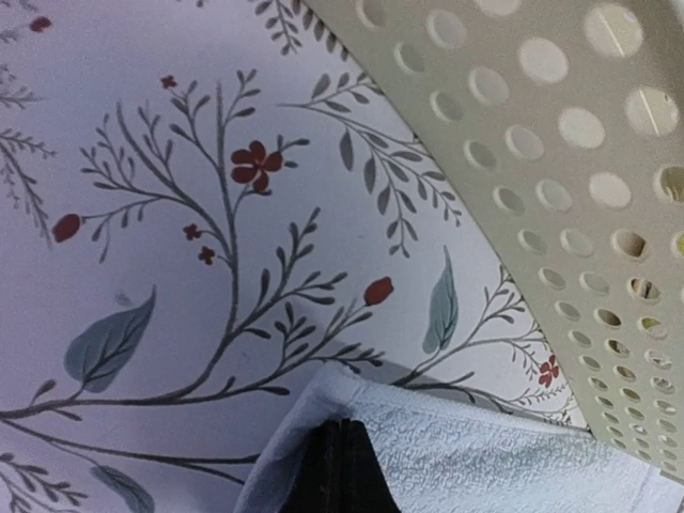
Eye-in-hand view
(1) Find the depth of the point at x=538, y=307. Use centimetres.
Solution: 11.4
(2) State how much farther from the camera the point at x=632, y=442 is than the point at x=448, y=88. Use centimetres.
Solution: 3.8
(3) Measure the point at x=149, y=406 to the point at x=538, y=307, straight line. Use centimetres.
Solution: 12.5
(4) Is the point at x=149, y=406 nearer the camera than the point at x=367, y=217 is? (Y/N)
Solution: Y.
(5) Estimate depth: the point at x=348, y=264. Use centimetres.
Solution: 9.8
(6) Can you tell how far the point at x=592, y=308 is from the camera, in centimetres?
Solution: 8.8
